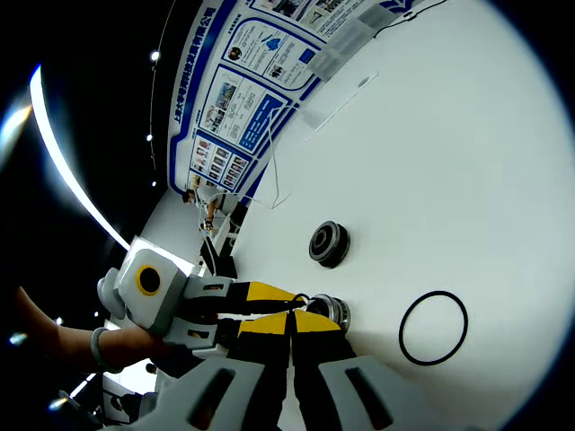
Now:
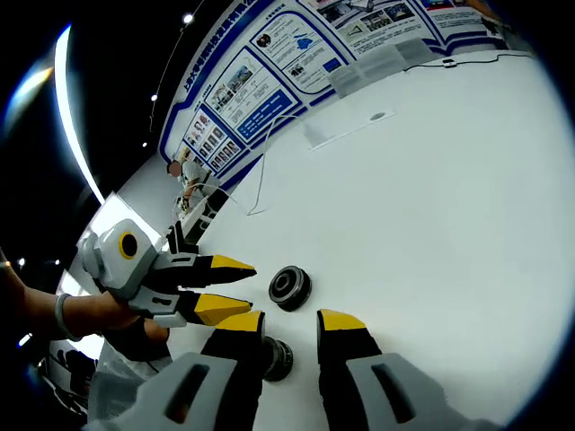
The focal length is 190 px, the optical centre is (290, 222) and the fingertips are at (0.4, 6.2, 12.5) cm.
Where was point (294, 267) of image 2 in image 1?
[329, 222]
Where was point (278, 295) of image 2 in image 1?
[318, 252]
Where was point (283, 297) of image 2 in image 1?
[323, 253]
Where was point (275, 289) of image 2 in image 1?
[314, 247]
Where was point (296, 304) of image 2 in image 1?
[338, 258]
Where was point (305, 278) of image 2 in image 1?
[342, 231]
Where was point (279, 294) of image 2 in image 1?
[319, 250]
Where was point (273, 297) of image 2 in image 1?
[313, 255]
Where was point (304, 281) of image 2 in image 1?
[341, 233]
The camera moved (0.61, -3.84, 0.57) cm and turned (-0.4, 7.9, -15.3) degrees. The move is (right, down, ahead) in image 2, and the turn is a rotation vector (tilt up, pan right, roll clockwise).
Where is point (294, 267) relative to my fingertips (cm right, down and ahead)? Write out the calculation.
In image 1: (329, 222)
Lens distortion: small
Without the rotation = (329, 222) rotated by (0.4, -7.9, 15.3) degrees = (301, 227)
Shift in y = 227 − 267 = -40 px
Pixels from centre = 227 − 222 = 5 px
Depth = (focal length × move down − pixels from centre × move ahead) / shift = (190 × (-3.84) − 5 × 0.57) / (-40) = (-729.6 − 2.85) / (-40) = -732.45 / (-40) = 18.3 cm
Right of the camera = (x − centre x) × depth / focal length = (294 − 290) × 18.3 / 190 = 0.4 cm
Down from the camera = (y − centre y) × depth / focal length = (267 − 222) × 18.3 / 190 = 4.3 cm
From the fingertips = (right, down, depth) − fingertips = (0.4, 4.3, 18.3) − (0.4, 6.2, 12.5) = (0.0, -1.9, 5.8) cm
Between the fingers? no
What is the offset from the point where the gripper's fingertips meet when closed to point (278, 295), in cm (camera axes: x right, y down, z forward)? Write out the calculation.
In image 1: (318, 252)
Lens distortion: too large to triangulate
Estimated depth ≈ 17.0 cm
Right of the camera ≈ -1.1 cm
Down from the camera ≈ 7.0 cm
From the fingertips = (right, down, depth) − fingertips = (-1.1, 7.0, 17.0) − (0.4, 6.2, 12.5) = (-1.5, 0.8, 4.5) cm
Between the fingers? no
